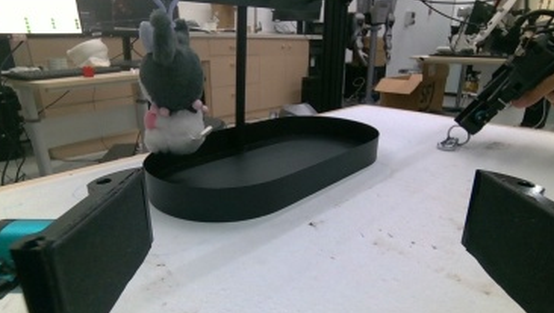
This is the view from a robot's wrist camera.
The range from the camera to the bunny at [171, 89] is 29.5 cm.
The camera sees pixel [342, 220] at a depth of 26.6 cm.
The range from the camera to pixel [488, 64] is 170.3 cm.
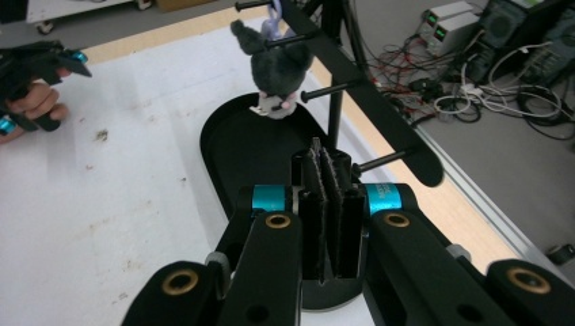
The range from the camera to pixel [88, 18] is 168.1 cm.
The camera sees pixel [77, 196] at a depth of 37.4 cm.
The range from the camera to the black oval tray at [231, 146] is 41.0 cm.
